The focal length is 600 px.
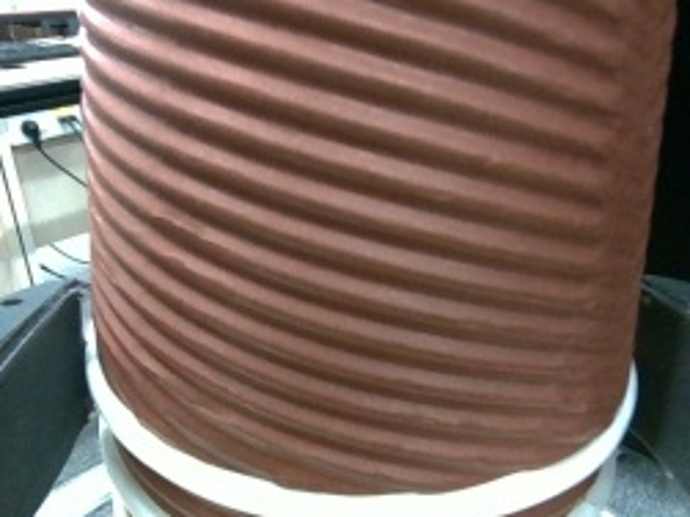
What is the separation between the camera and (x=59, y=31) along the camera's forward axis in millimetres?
1638

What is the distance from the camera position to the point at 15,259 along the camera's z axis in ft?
4.479

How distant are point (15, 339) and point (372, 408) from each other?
4.9 centimetres

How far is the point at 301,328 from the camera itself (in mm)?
51

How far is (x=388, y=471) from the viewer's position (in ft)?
0.181

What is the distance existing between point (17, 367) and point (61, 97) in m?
0.937

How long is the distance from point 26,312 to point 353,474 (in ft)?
0.167

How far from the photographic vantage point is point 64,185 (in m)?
1.379

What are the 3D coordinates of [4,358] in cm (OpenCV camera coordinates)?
(-4.2, 1.2, 7.0)

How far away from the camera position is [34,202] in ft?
4.405

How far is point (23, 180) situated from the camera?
130.9 cm

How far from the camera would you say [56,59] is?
1405 mm

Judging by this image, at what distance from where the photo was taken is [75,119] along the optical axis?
52.60 inches

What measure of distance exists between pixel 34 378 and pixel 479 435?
5.7 cm

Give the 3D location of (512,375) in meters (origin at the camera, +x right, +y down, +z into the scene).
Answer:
(0.015, 0.010, 0.054)

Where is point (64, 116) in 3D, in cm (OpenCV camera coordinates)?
(-63.9, -32.3, 131.8)
